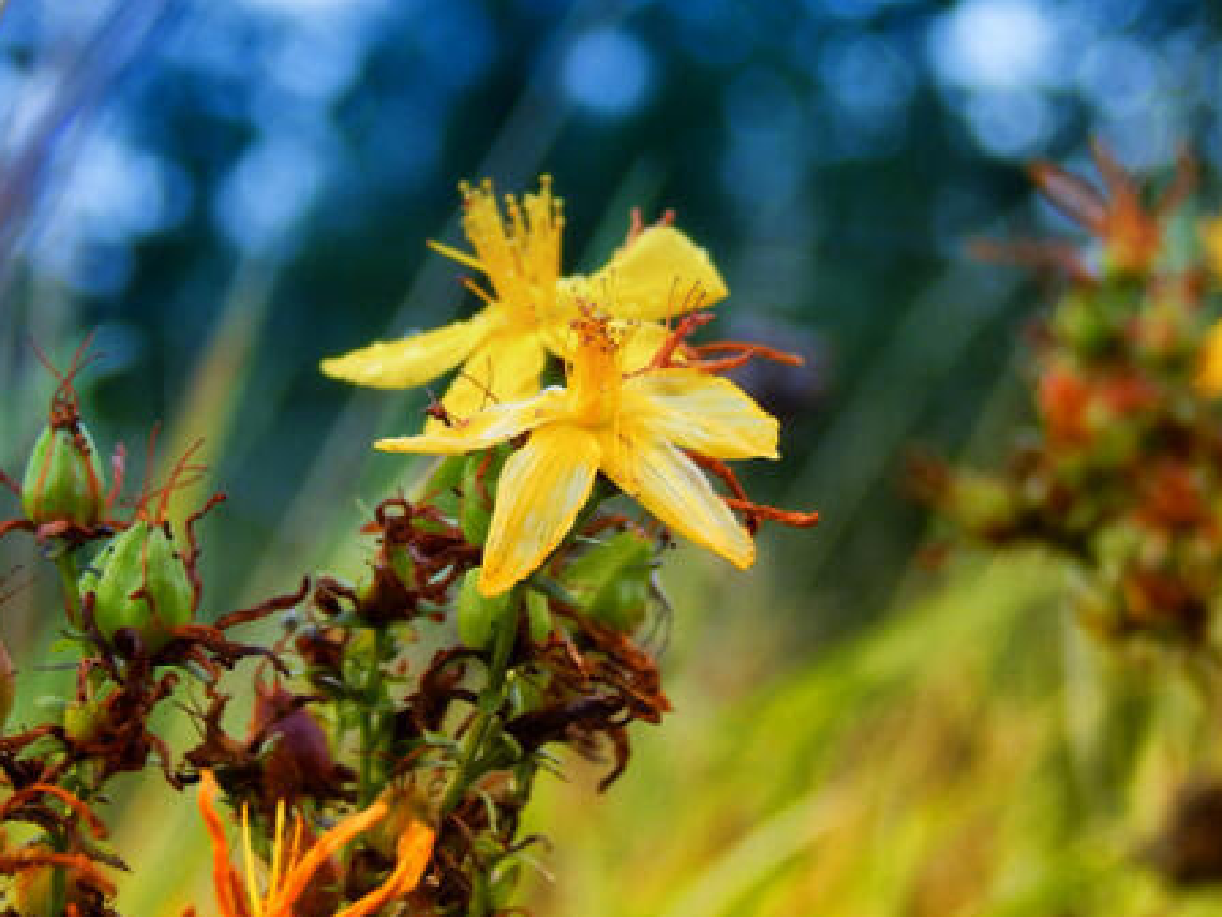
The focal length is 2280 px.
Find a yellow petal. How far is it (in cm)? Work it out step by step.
Position in the image: (484, 427)
Edges: (383, 451), (565, 402)
Span in the image = sqrt((565 - 383)**2 + (451 - 402)**2) = 188 px
True span ~ 1.0 cm
Distance = focal length * true span / span in the image = 2280 * 1.0 / 188 = 12.1 cm
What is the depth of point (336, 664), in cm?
12.9
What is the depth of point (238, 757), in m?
0.127
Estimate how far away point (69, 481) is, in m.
0.124
